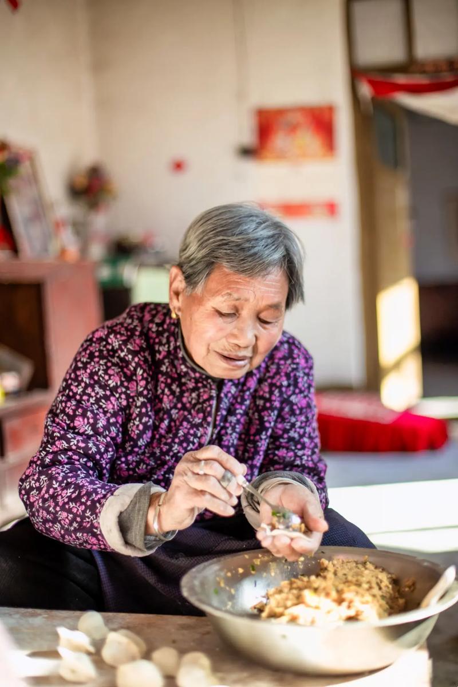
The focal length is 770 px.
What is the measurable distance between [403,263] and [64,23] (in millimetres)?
3079

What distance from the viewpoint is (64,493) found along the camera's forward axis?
4.62 feet

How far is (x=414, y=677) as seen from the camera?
1.08 metres

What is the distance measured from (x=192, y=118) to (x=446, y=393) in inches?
120

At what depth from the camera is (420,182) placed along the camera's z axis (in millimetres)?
7762

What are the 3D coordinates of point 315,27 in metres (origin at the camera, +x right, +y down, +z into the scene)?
(0.65, -2.36, 5.77)

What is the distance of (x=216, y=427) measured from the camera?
5.75 feet

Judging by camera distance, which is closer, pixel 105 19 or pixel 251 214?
pixel 251 214

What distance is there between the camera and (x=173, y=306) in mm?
1663

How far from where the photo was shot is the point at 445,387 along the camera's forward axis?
6.63 metres

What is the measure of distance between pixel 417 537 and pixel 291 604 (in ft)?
7.01

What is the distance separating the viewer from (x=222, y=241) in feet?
5.03

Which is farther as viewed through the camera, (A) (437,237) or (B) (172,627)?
(A) (437,237)

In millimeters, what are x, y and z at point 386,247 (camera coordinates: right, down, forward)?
(1189, -725, 5848)

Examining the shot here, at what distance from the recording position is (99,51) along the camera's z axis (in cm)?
611

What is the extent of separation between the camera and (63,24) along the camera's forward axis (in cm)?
568

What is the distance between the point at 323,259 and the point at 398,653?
495cm

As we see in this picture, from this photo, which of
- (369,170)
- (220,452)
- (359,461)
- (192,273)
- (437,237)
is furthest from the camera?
(437,237)

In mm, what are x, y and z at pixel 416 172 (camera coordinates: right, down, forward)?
(1896, -1734, 7816)

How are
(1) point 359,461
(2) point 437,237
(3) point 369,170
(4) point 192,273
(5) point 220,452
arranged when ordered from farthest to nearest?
(2) point 437,237 > (3) point 369,170 > (1) point 359,461 > (4) point 192,273 > (5) point 220,452

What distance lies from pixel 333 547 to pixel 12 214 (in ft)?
12.3

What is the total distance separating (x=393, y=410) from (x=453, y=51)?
107 inches

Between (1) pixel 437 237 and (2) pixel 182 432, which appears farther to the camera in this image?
(1) pixel 437 237
